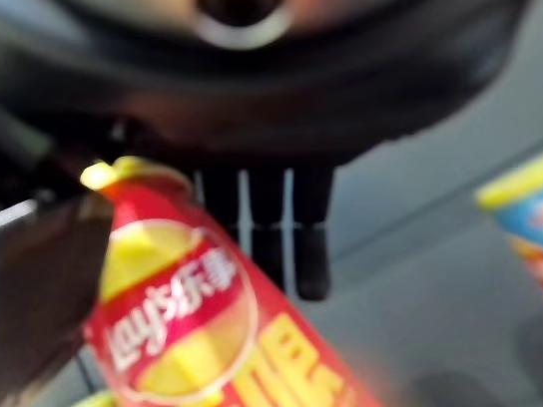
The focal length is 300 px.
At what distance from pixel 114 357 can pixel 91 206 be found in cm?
4.6

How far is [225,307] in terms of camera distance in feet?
0.276

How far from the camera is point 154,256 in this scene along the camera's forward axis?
0.285ft

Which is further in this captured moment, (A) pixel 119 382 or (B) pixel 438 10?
(A) pixel 119 382

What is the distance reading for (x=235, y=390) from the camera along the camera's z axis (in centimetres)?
7.5

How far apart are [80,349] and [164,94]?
7.8 cm

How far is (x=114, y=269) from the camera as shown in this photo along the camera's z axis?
84mm

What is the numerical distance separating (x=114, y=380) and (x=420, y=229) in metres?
0.315

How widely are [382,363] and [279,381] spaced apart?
0.970 feet

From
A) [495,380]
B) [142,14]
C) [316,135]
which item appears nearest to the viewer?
[142,14]

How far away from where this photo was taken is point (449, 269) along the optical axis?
0.308 meters

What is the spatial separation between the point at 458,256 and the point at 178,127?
328 mm

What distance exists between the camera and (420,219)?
32.3cm

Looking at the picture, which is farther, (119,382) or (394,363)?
(394,363)

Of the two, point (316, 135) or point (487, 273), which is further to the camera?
point (487, 273)

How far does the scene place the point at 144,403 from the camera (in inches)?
2.98

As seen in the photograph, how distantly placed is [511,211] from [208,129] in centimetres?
17.0

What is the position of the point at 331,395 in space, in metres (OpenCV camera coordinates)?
(0.017, 0.053, 0.080)

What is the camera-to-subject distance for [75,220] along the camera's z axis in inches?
2.46

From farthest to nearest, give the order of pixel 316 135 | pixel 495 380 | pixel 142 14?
1. pixel 495 380
2. pixel 316 135
3. pixel 142 14

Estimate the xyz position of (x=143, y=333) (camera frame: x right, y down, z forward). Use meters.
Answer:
(-0.036, 0.036, 0.080)

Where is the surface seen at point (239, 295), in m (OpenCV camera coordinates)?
(-0.010, 0.028, 0.087)

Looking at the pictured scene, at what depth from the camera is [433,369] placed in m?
0.302
